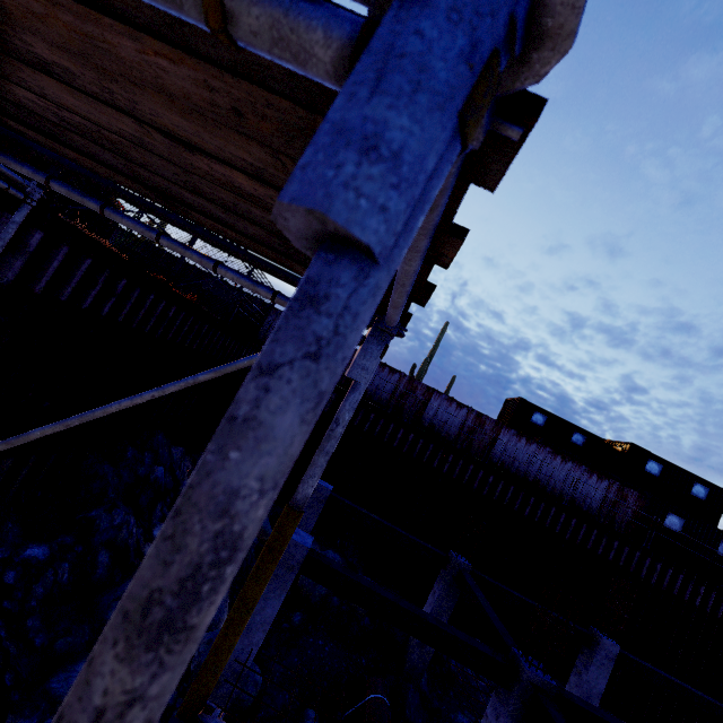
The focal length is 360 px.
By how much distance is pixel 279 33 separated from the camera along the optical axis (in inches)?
14.2

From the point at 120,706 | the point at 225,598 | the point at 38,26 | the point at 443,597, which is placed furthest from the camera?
the point at 443,597

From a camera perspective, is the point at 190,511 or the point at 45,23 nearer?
the point at 190,511

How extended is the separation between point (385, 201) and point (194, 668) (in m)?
11.4

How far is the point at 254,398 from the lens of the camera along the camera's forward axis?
30 cm

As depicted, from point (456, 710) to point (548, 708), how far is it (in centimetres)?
764

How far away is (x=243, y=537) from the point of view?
0.30 m

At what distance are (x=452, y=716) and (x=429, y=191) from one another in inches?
615

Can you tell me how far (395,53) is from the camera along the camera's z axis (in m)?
0.30

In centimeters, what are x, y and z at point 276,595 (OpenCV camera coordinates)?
(-156, 429, 662)

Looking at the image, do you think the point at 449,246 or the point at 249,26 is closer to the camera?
the point at 249,26

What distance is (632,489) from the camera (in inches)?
730

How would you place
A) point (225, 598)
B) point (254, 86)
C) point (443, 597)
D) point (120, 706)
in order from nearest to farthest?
point (120, 706) → point (254, 86) → point (225, 598) → point (443, 597)

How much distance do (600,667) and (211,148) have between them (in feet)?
52.5

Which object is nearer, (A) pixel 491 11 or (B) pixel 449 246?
(A) pixel 491 11

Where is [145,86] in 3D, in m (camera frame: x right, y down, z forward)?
(-0.53, -0.67, 0.89)

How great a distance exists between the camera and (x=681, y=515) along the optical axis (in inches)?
723

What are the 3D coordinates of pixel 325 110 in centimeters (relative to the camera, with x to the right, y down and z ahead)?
(-7, -47, 67)

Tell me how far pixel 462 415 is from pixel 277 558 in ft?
60.3

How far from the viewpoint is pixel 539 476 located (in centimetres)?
1866

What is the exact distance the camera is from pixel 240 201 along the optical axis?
1.31 metres

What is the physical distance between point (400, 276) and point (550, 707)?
8.19 m

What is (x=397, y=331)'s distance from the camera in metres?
1.74
